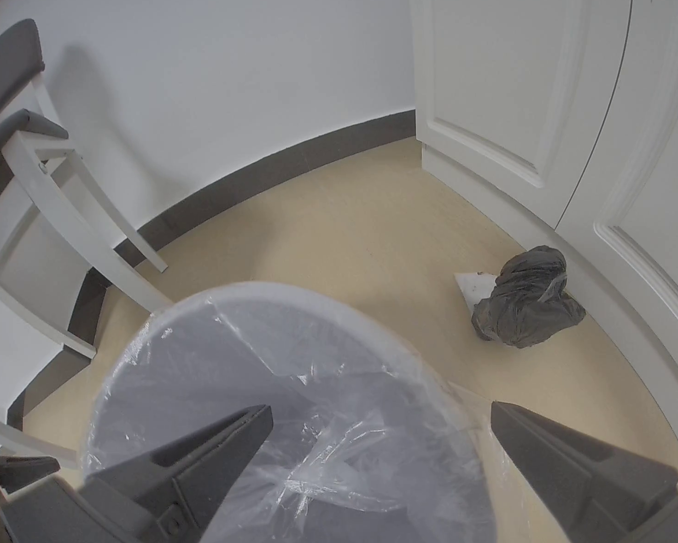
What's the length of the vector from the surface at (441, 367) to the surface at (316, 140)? Around 26.4 inches, point to point.
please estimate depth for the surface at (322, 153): Around 27.5 inches.
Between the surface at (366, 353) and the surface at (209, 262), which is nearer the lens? Pretty sure it's the surface at (366, 353).
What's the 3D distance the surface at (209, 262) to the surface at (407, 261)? I'd say 18.3 inches.
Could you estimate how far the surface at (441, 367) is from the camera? The depth is 11.6 inches.
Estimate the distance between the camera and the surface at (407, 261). I'd say 16.6 inches.
